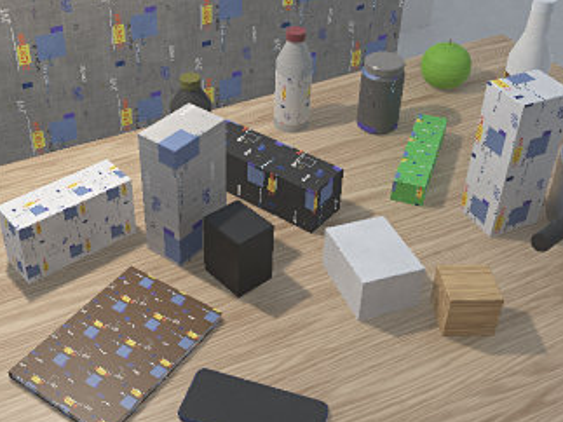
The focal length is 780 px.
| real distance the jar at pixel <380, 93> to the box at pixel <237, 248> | 42.7 centimeters |
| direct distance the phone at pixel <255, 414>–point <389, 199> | 42.9 centimeters |
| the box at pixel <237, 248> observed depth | 92.1 centimeters |
